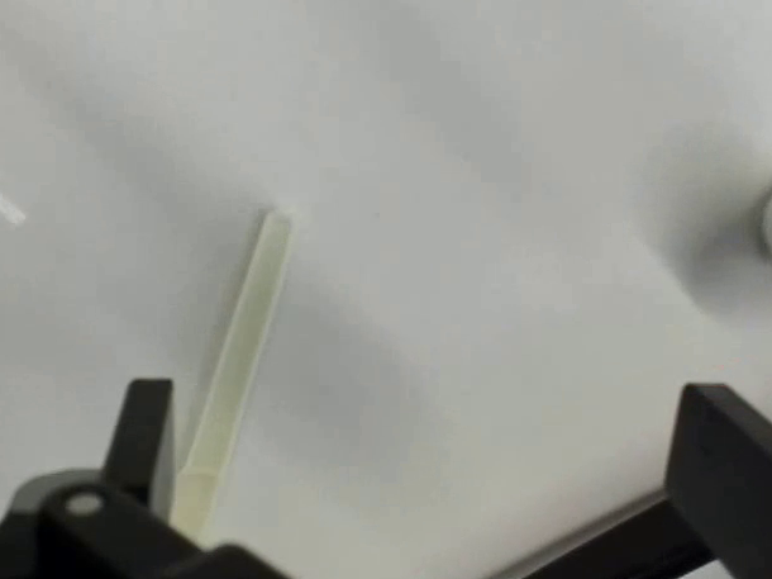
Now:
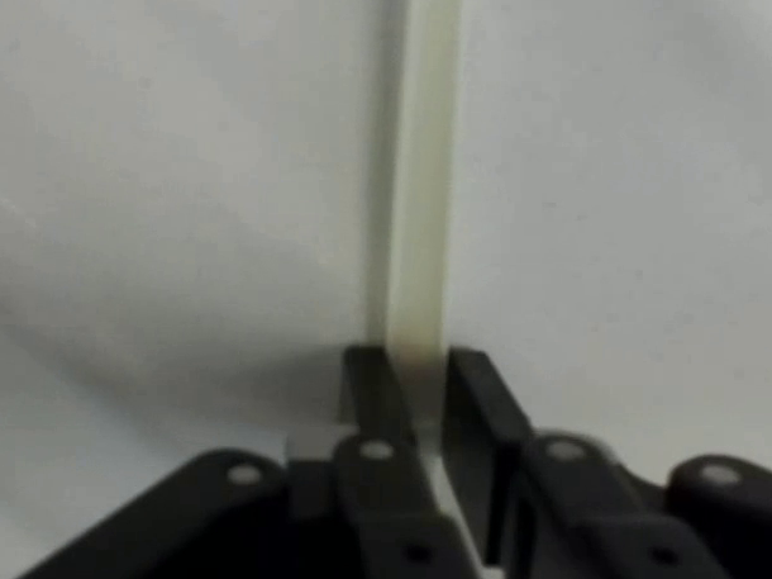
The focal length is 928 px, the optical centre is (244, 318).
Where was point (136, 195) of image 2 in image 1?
[48, 336]
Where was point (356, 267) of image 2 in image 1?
[189, 383]
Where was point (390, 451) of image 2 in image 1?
on the gripper
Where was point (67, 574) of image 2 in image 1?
on the gripper
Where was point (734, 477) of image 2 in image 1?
on the gripper
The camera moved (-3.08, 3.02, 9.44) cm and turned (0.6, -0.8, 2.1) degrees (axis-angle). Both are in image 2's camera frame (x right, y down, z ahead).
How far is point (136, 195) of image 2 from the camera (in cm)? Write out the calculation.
Match in image 1: (48, 336)
Lens distortion: small
With the camera's turn undone = (48, 336) rotated by (-0.6, 0.8, -2.1) degrees = (62, 353)
Disparity in y = 353 - 195 = 158 px
Pixels from centre = 353 - 318 = 35 px
Depth = (focal length * move down - pixels from centre * move ahead) / disparity = (928 * 3.02 - 35 * 9.44) / 158 = (2802.56 - 330.4) / 158 = 2472.16 / 158 = 15.6 cm
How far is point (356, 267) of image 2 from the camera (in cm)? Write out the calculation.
Match in image 1: (189, 383)
Lens distortion: small
With the camera's turn undone = (189, 383) rotated by (-0.6, 0.8, -2.1) degrees = (205, 394)
Disparity in x = 205 - 356 = -151 px
Pixels from centre = 205 - 244 = -39 px
Depth = (focal length * move right - pixels from centre * move ahead) / disparity = (928 * (-3.08) - (-39) * 9.44) / (-151) = (-2858.24 - (-368.16)) / (-151) = -2490.08 / (-151) = 16.5 cm
